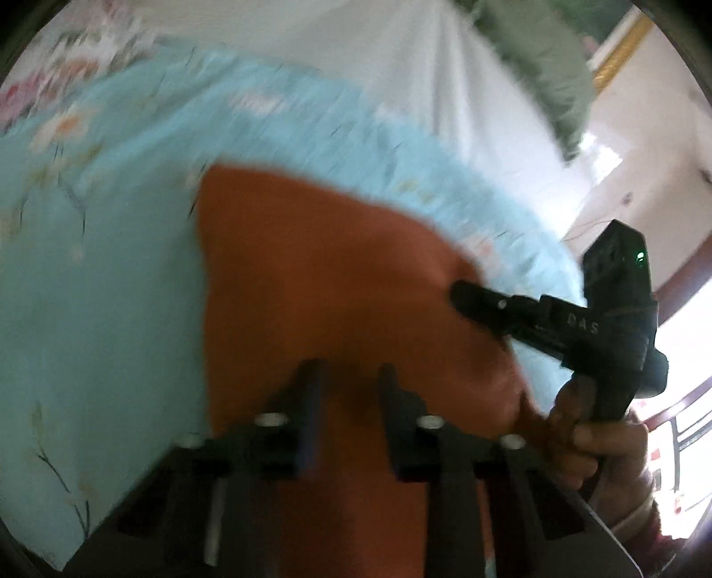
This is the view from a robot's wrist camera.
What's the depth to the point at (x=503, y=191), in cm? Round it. roughly 57 cm
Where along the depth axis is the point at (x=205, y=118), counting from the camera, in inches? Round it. roughly 8 in
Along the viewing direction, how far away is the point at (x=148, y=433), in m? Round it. roughly 0.08 m
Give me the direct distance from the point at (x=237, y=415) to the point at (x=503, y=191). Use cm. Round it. roughly 71 cm
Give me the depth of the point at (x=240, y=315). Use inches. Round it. roughly 5 in
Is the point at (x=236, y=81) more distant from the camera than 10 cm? yes
